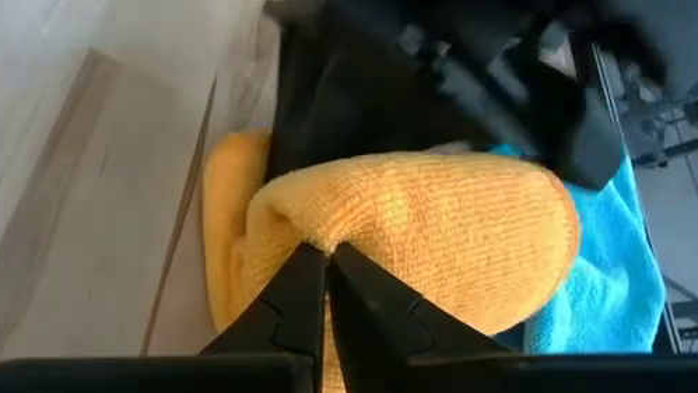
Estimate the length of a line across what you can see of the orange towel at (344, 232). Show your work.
Real span ≈ 12.0 cm
Opposite edges: (204, 231), (579, 235)
Apparent span = √((579 − 204)² + (235 − 231)²) = 375 px
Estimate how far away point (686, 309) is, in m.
2.47
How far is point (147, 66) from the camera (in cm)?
15.9
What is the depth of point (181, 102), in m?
0.16
